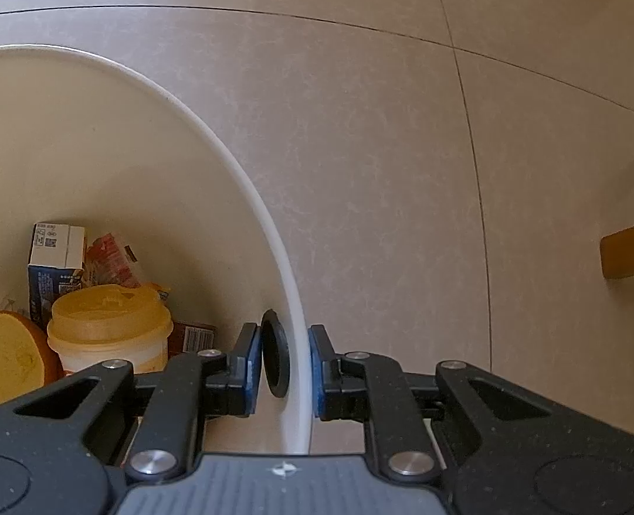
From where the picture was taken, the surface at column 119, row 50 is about 37.1 cm away.
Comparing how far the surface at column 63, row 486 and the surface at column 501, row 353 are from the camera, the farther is the surface at column 501, row 353.
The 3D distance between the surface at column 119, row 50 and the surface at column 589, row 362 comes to 64.5 cm.
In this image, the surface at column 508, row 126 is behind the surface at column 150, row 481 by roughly 44.1 cm.
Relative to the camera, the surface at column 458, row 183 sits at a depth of 45.5 cm.
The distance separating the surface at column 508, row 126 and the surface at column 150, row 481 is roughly 54.9 cm.
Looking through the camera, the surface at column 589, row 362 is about 47.1 cm away.
